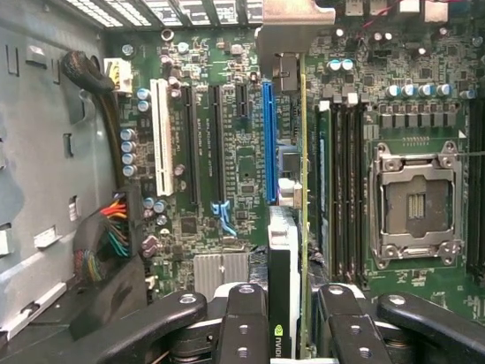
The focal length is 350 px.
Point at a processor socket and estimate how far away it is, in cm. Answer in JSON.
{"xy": [416, 191], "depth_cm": 27.7}
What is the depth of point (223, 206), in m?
0.26
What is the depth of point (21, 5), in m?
0.17
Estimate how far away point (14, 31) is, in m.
0.16
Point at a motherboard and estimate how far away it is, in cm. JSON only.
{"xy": [416, 214], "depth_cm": 27.9}
